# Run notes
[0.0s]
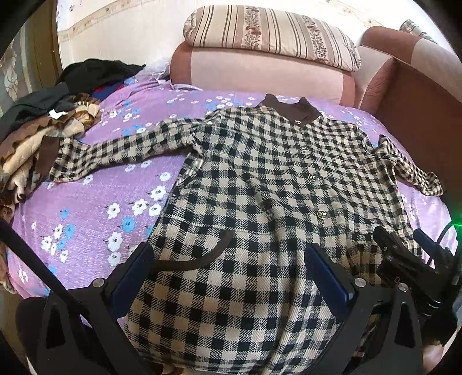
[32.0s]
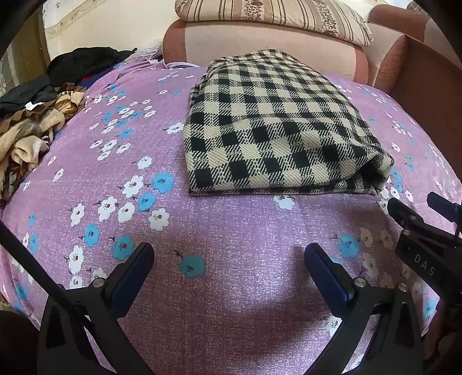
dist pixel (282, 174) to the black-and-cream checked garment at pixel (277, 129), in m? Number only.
0.037
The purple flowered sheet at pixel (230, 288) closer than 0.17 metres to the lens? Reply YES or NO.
YES
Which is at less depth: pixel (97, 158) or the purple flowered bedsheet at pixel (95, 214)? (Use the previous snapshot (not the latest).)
purple flowered bedsheet at pixel (95, 214)
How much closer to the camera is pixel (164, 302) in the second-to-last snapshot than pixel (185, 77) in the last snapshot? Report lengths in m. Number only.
0.222
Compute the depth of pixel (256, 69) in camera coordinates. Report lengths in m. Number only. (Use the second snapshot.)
0.195
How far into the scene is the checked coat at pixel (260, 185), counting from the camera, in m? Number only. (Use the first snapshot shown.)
0.240
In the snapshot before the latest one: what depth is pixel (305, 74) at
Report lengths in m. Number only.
0.537
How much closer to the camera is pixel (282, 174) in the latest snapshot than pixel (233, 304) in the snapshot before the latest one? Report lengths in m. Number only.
0.023
